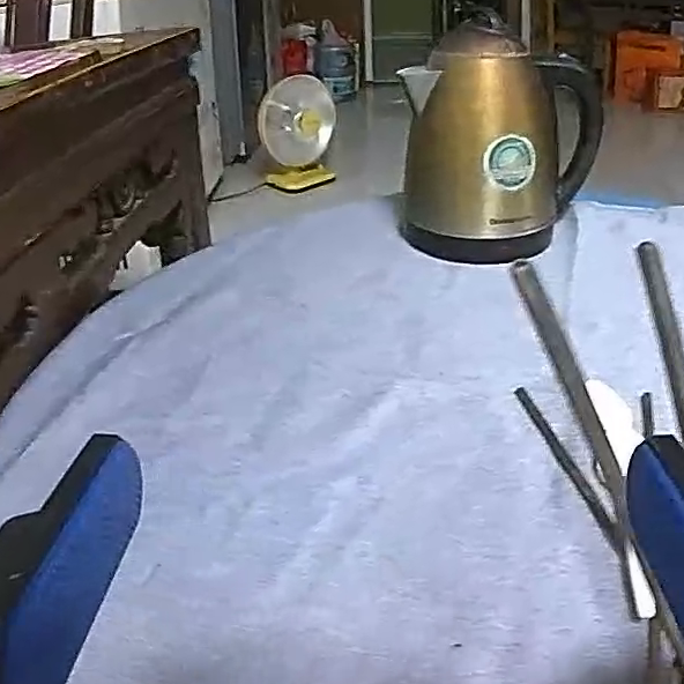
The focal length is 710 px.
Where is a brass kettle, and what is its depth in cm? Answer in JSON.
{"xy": [484, 183], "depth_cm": 64.5}
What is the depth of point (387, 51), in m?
4.973
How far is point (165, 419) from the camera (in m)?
0.455
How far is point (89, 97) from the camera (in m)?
0.614
